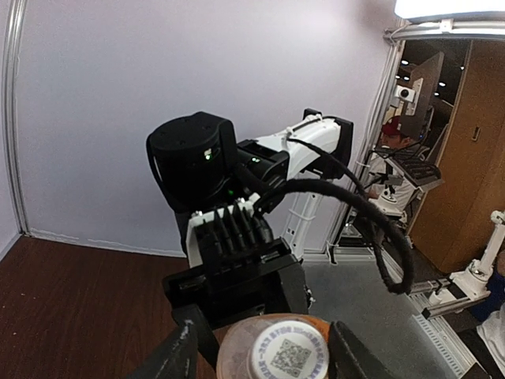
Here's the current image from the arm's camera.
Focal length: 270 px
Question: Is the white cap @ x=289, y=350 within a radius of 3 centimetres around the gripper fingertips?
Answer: Yes.

